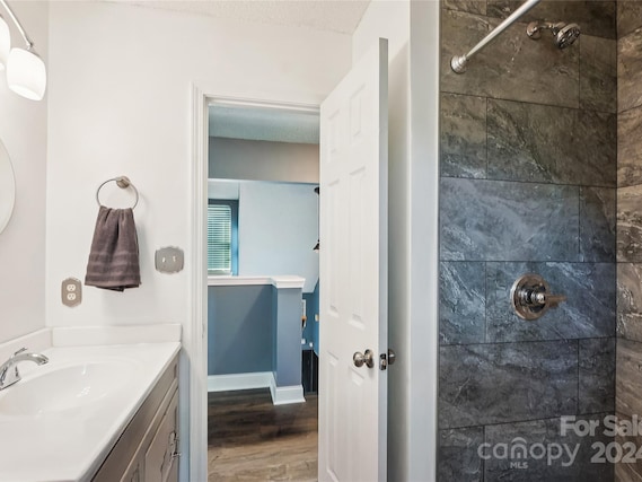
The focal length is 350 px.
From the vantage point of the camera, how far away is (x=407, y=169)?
4.15 ft

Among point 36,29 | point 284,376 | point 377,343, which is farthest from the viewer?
point 284,376

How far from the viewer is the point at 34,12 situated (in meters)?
1.46

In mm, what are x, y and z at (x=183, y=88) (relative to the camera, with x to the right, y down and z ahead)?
(-677, -748, 1690)

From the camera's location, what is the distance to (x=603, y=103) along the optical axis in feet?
4.76

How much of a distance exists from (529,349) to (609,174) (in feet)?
2.63

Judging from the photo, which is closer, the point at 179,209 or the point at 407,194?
the point at 407,194

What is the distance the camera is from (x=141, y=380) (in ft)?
3.68

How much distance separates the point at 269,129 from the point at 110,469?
263cm

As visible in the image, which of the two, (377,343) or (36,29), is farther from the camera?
(36,29)

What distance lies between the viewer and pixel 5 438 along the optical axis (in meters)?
0.77

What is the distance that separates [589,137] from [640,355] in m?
0.88

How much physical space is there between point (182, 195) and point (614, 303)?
197 cm

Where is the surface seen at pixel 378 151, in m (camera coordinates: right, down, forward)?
(0.20, -0.31, 1.22)

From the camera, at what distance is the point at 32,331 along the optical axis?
1.44 m

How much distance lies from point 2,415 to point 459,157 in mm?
1600

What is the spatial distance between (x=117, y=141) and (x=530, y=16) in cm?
186

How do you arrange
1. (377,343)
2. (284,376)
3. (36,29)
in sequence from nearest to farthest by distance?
(377,343) → (36,29) → (284,376)

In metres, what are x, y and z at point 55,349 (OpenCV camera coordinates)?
(-1.16, 0.47, 1.50)

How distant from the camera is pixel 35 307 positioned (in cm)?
147

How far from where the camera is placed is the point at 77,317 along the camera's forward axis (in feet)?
5.17

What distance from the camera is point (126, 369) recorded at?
1277 mm
